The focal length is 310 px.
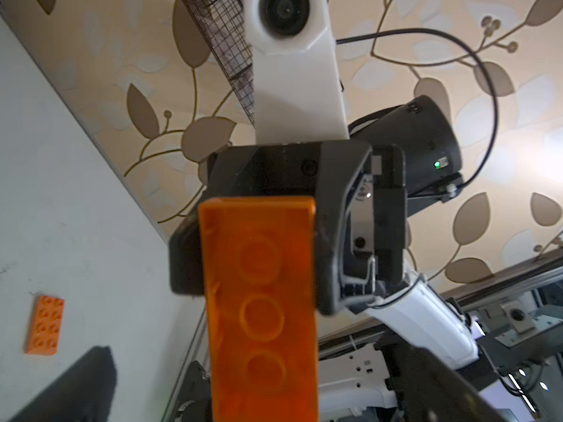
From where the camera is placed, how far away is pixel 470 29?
0.549 metres

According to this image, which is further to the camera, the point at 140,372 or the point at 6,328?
the point at 140,372

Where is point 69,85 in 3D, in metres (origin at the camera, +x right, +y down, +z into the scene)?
(-0.444, -0.245, 0.601)

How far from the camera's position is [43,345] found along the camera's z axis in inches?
14.20

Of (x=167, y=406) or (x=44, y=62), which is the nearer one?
(x=167, y=406)

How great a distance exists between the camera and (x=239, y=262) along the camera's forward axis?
96 millimetres

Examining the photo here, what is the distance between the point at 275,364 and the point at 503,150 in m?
0.699

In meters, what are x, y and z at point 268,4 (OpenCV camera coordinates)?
(-0.008, -0.101, 0.155)

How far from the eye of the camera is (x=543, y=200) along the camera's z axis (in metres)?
0.667

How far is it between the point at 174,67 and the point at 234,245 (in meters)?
0.599

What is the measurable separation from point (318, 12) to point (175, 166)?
57.6cm

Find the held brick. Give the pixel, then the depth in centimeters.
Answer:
(263, 319), 9.8 centimeters

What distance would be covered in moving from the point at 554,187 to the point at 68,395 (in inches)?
32.72

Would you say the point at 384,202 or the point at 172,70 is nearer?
the point at 384,202

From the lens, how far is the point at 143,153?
66.0cm

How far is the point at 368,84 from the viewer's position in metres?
0.584

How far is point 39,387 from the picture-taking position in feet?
1.151

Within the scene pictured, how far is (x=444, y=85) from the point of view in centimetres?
58.7
